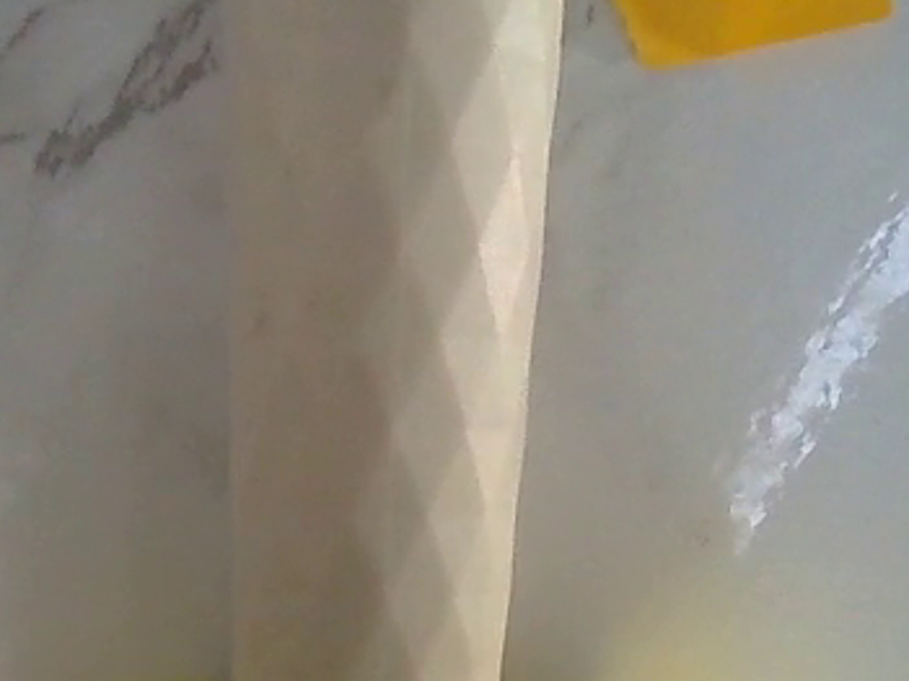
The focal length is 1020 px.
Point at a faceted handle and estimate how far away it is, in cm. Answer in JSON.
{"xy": [381, 278], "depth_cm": 6.4}
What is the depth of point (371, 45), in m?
0.061
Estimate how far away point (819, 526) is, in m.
0.089
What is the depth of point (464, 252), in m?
0.065
